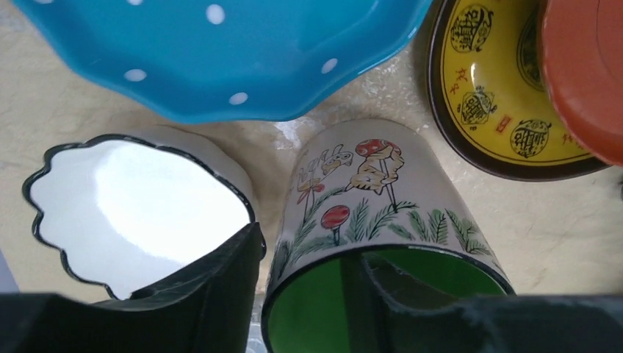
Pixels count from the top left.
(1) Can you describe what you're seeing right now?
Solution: My dark gripper fingers are over a pale cup with a green inside and drawings of plants and animals, with a white scalloped dish, a blue dotted dish, and yellow and red-orange dishes around it on a beige surface.
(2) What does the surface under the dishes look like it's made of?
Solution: It looks like mottled beige stone or tile.
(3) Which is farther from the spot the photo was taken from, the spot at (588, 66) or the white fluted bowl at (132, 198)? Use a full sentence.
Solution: Seen from the camera, of the spot at (588, 66) and the white fluted bowl at (132, 198) the further one is the white fluted bowl.
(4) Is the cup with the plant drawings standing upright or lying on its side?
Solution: It looks to be lying on its side, with its open end towards my gripper.
